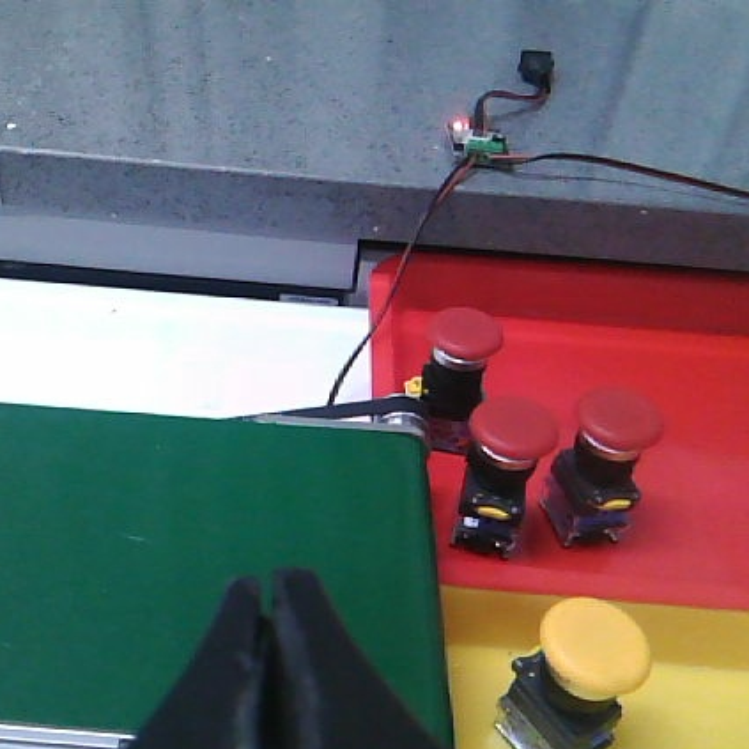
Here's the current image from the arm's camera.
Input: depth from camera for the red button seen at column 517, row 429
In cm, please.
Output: Approximately 38.2 cm.
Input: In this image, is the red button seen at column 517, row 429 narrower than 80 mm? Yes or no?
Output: Yes.
